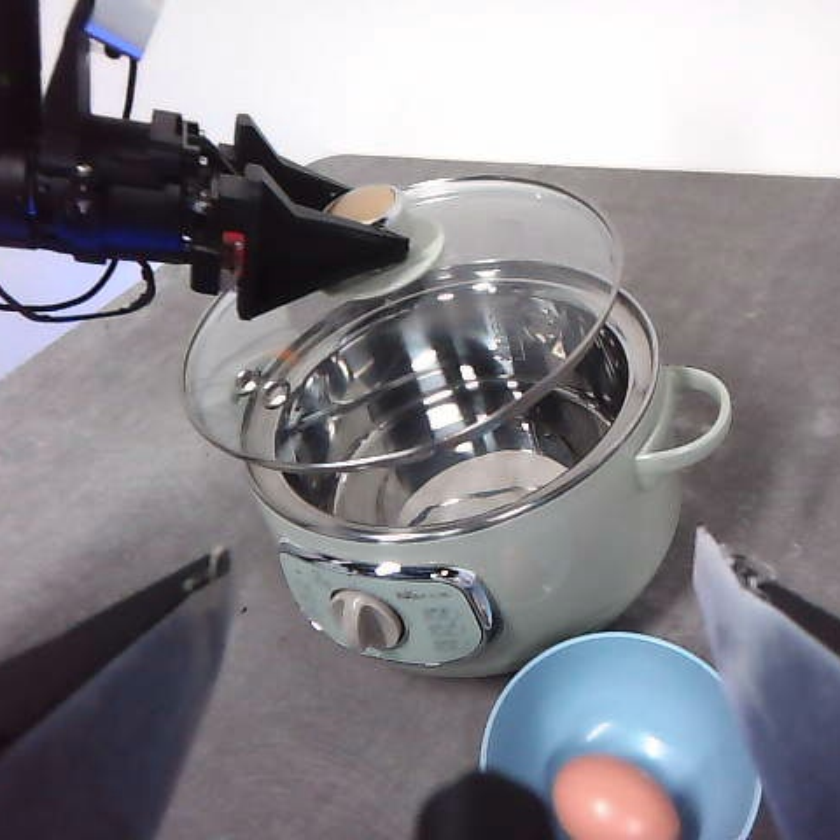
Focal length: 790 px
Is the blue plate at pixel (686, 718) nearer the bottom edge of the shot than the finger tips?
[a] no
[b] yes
b
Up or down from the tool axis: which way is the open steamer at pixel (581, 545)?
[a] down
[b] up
a
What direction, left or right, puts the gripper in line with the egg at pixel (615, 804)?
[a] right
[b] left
a
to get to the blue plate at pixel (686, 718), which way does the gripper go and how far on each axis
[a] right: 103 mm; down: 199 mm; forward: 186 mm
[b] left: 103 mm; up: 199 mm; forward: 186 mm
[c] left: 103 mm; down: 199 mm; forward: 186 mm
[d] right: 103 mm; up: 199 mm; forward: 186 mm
a
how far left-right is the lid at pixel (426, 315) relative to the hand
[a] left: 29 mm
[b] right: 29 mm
a
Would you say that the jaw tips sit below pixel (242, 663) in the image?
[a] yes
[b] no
b
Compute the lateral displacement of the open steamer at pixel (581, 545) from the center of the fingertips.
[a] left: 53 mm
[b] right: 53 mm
b
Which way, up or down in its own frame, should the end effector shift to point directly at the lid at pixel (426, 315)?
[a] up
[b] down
b
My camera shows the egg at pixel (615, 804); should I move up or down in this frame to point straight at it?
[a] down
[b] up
a
